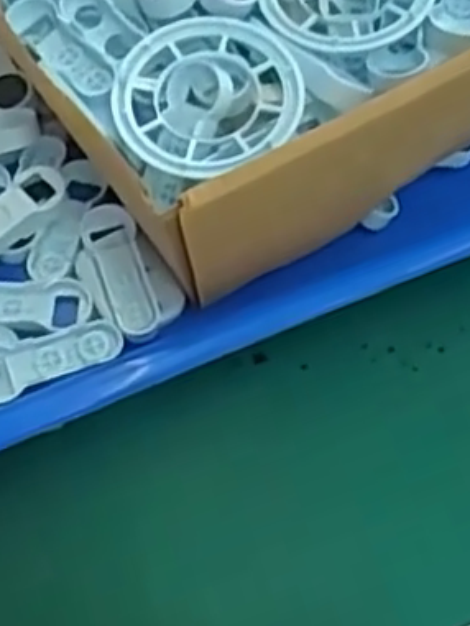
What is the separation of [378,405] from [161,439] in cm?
7.4

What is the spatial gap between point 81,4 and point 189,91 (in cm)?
5.0

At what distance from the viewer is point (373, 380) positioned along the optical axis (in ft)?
1.109

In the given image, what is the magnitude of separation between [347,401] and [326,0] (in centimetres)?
13.5

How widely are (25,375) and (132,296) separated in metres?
0.044

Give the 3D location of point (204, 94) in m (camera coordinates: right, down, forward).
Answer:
(-0.010, -0.069, 0.304)

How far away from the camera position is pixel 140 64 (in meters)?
0.296

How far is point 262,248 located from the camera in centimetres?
31.8

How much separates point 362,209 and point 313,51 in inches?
2.34

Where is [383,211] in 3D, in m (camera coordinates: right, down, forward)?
(0.053, -0.036, 0.345)

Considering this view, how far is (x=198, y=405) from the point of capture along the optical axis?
33.2cm

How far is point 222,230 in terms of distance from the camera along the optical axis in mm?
291

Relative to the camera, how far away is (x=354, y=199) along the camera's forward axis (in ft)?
1.047

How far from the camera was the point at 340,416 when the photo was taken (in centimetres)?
33.7

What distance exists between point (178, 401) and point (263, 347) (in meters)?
0.034

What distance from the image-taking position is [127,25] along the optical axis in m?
0.311

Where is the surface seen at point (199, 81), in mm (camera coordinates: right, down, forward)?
(-11, -73, 301)

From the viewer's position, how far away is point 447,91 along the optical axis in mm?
281
